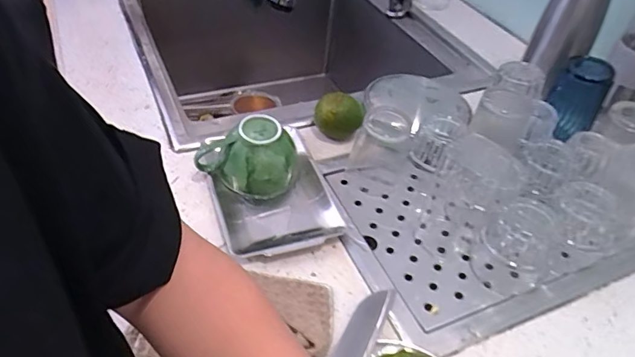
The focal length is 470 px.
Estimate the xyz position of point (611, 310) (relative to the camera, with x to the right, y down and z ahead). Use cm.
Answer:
(31.8, 14.3, 50.6)

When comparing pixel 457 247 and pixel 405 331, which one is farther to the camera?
pixel 457 247

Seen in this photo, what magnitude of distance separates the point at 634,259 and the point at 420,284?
26.9 centimetres

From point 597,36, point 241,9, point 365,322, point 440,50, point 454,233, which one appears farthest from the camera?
point 241,9

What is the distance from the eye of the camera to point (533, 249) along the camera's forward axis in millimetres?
486

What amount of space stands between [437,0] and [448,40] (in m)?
0.30

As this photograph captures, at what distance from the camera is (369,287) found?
1.636 ft

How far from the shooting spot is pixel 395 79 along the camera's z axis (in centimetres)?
77.4

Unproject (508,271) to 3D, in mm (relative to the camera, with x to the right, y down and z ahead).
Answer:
(217, 106, 530)

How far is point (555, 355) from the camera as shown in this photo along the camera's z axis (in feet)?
1.52

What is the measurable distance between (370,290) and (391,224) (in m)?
0.11

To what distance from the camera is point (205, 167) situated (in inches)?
23.08

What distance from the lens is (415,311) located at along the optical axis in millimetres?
489

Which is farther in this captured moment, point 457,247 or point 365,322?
point 457,247

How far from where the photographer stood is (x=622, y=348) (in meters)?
0.47

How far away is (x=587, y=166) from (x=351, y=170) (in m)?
0.30

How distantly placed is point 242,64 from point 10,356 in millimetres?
1236

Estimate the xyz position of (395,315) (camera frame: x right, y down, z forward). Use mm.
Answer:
(80, 141, 481)

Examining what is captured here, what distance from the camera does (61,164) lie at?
0.22m

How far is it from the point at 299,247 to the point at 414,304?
138mm

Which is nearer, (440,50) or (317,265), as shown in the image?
(317,265)

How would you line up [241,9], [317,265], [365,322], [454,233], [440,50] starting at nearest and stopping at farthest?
[365,322]
[317,265]
[454,233]
[440,50]
[241,9]

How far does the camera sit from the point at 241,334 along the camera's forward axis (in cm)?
24.8
